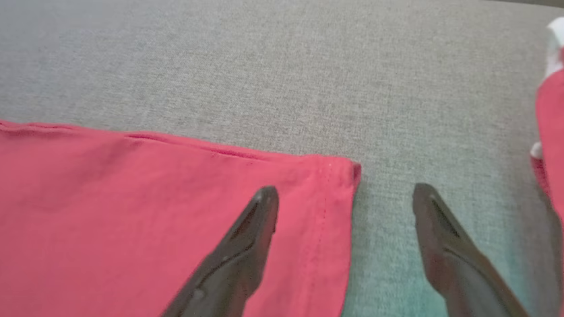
Q1. Which sits closer to the camera, pixel column 289, row 236 or pixel column 356, row 47, in this frame?
A1. pixel column 289, row 236

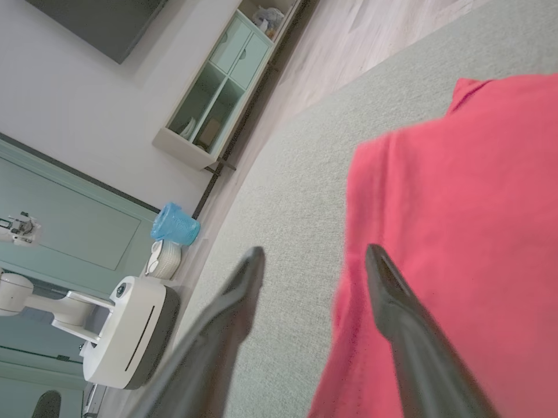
Q2. Which sits closer to the camera, pixel column 287, row 327 or pixel column 110, row 174, in this frame?
A2. pixel column 287, row 327

